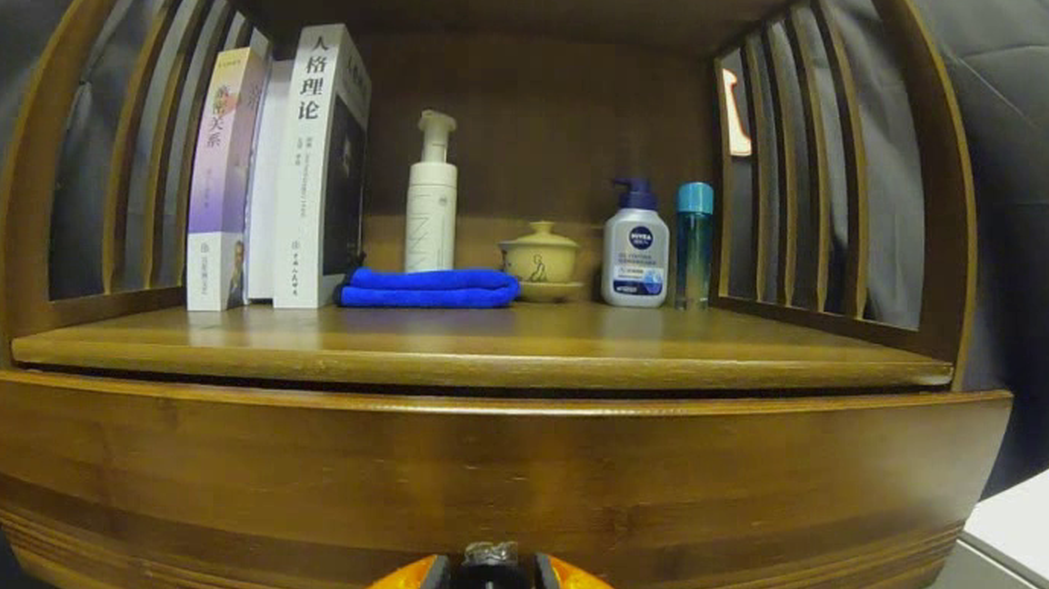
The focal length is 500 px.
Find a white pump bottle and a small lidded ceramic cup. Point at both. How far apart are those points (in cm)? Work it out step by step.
White pump bottle: at (433, 197), depth ≈ 38.6 cm
Small lidded ceramic cup: at (539, 254), depth ≈ 41.1 cm
Difference across the image ≈ 10.2 cm
Depth difference = 41.1 − 38.6 = 2.5 cm
Total distance = √(difference across the image² + depth difference²) = √(10.2² + 2.5²) = 10.5 cm
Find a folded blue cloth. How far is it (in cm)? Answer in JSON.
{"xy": [430, 288], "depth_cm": 35.5}
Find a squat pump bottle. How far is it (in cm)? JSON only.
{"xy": [634, 251], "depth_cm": 42.1}
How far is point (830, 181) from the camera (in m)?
0.300
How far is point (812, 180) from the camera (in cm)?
31.6
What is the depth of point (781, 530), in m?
0.163
